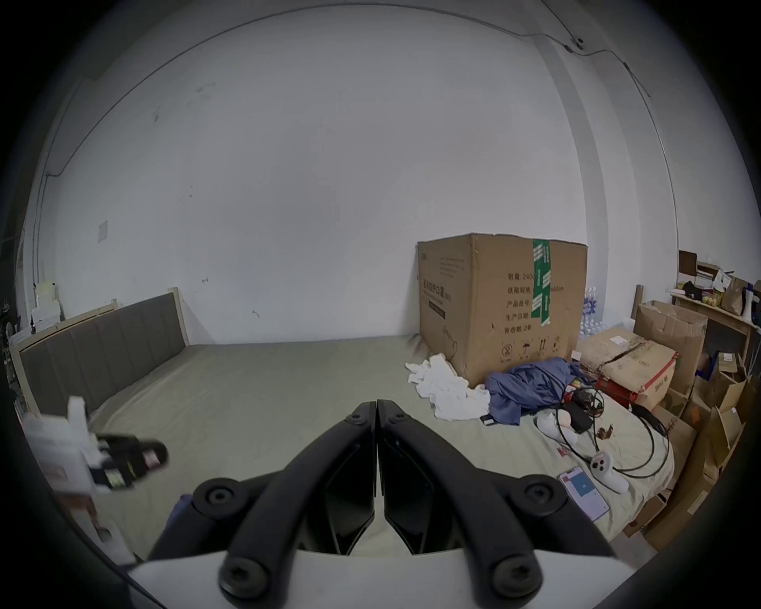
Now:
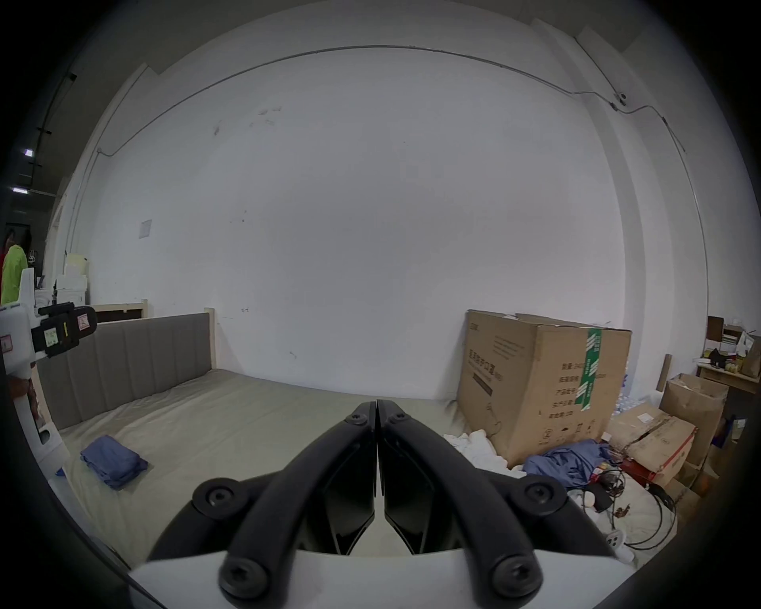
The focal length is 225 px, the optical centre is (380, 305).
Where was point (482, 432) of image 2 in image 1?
[441, 356]
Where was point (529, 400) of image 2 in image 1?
[477, 313]
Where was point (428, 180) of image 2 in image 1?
[365, 123]
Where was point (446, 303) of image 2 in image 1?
[394, 238]
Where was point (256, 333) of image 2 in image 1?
[219, 300]
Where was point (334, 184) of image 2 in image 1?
[272, 142]
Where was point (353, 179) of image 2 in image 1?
[290, 134]
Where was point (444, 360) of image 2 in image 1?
[400, 294]
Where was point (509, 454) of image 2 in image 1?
[469, 373]
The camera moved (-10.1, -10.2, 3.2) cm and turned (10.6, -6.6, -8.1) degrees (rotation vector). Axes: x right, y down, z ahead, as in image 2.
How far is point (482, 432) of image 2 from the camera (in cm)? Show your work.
Same point in image 1: (441, 356)
Lens distortion: too large to triangulate
Estimated depth ≈ 68.1 cm
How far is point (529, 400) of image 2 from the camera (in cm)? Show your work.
Same point in image 1: (477, 313)
Lens distortion: too large to triangulate
Estimated depth ≈ 52.6 cm
